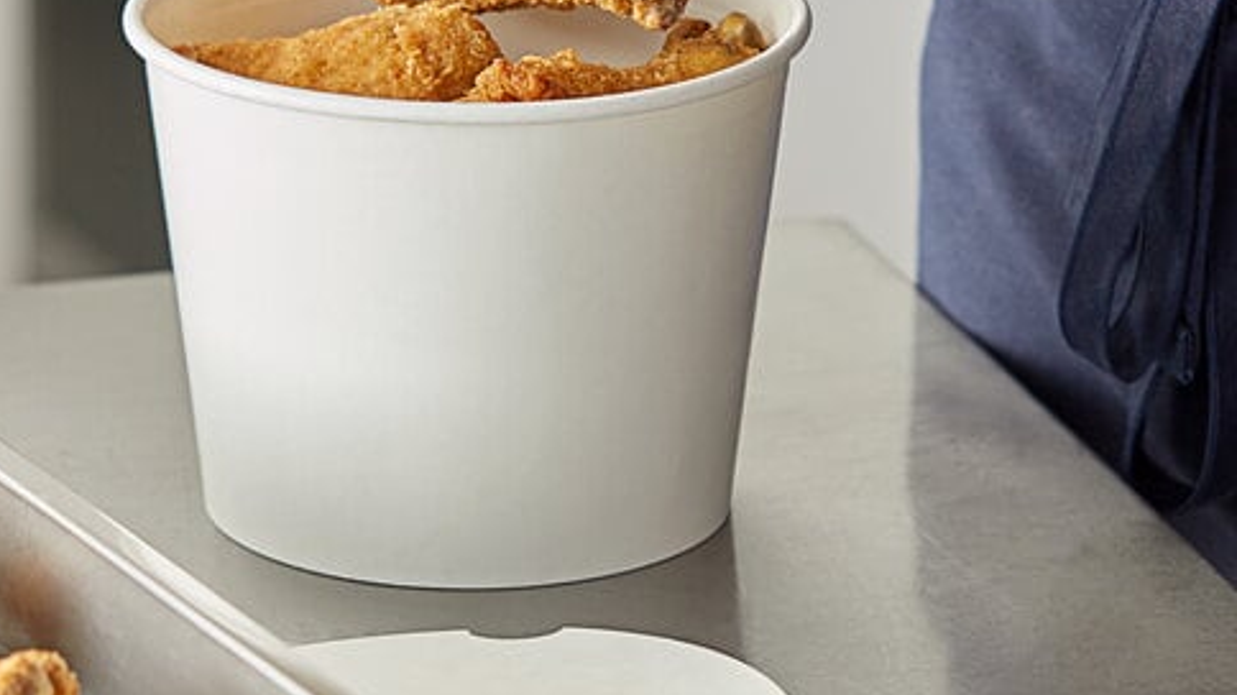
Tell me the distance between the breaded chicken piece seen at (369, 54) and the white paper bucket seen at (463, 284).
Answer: roughly 0.07 metres
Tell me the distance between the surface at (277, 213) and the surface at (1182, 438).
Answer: roughly 0.40 metres
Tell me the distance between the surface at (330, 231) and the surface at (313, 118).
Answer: roughly 0.04 metres
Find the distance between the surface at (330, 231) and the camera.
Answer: That's 1.32 metres.
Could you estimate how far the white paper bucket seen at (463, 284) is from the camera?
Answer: 1.32 metres from the camera.
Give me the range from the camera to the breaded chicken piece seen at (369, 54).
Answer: That's 1.34 metres.
